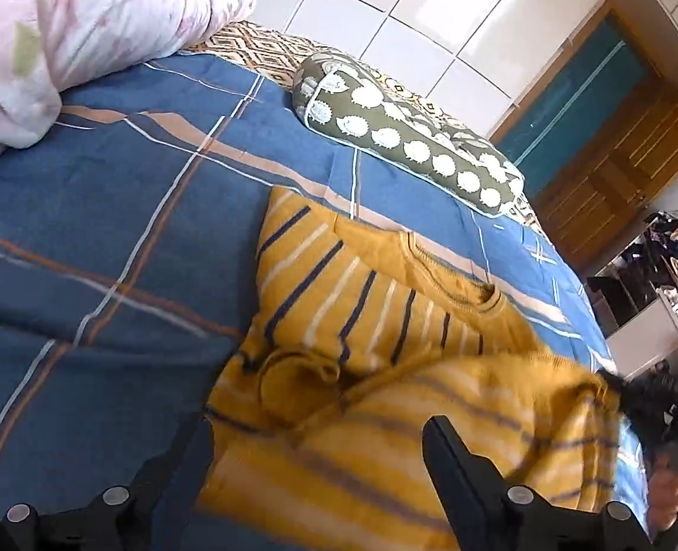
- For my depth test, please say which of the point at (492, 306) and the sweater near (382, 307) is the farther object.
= point at (492, 306)
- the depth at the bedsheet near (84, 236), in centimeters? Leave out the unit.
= 20.7
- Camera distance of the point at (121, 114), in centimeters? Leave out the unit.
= 31.3
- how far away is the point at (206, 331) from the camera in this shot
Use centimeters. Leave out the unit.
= 21.5
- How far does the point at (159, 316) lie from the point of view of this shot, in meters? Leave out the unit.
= 0.203
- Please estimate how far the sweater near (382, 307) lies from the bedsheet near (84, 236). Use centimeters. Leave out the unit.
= 23.2
